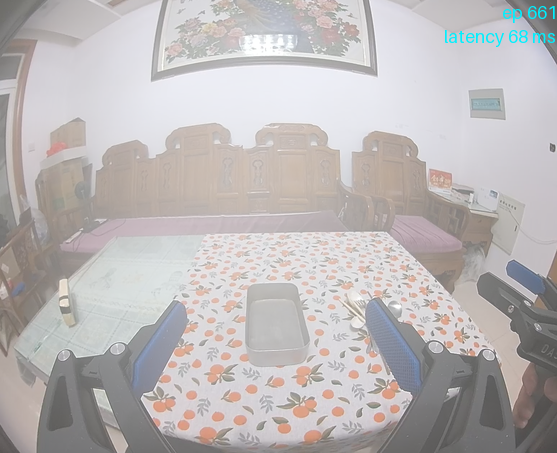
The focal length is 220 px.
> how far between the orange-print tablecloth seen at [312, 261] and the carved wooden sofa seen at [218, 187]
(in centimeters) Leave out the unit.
106
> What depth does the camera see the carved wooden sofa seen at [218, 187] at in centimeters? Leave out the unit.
155
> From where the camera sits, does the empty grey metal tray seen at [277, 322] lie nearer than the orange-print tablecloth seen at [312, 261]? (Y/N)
Y
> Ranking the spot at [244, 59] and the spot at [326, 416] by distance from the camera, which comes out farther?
spot at [244, 59]
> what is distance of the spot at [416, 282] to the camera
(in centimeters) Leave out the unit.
60
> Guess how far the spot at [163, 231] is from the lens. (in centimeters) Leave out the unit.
128
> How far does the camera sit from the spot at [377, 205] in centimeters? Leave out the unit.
121
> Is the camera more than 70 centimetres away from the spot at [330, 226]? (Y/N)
Y
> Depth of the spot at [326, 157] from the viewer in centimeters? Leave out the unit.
155
